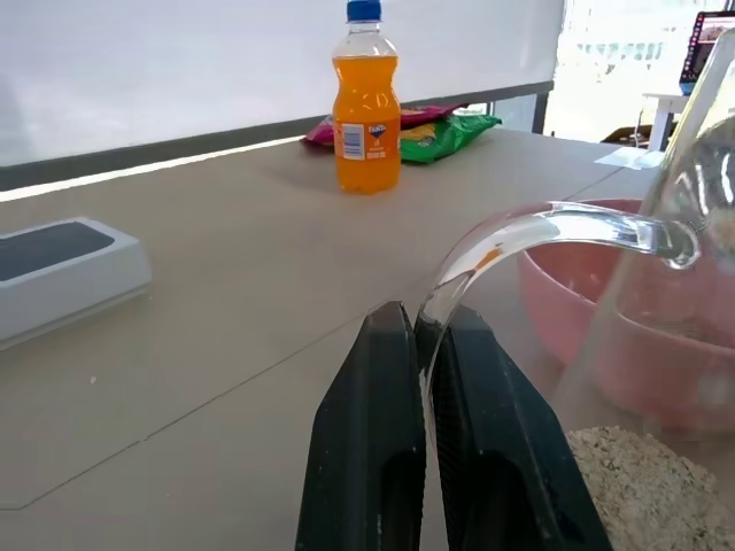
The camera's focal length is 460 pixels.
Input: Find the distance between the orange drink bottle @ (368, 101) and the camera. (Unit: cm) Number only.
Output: 40.4
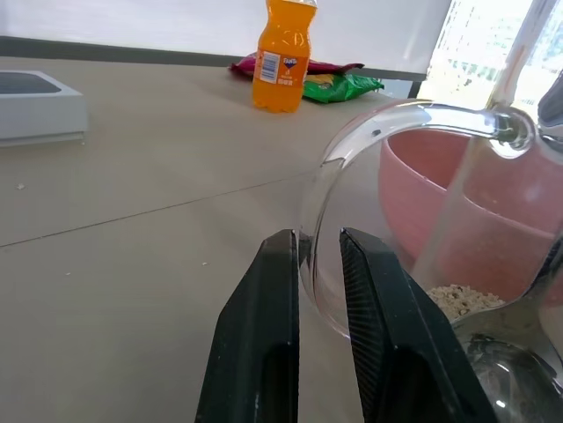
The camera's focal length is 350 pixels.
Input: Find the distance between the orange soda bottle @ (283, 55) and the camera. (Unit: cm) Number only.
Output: 39.4
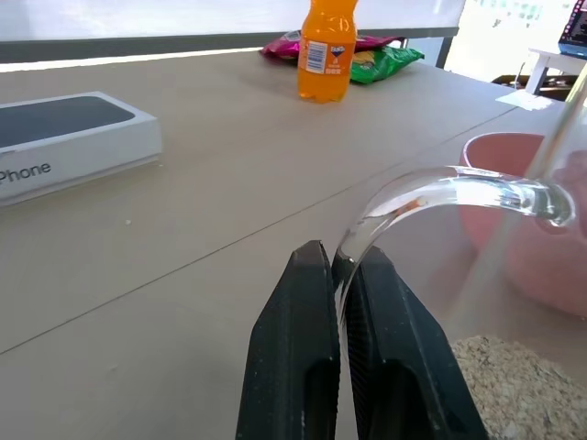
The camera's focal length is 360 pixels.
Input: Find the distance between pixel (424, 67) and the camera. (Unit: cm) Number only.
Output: 68.2
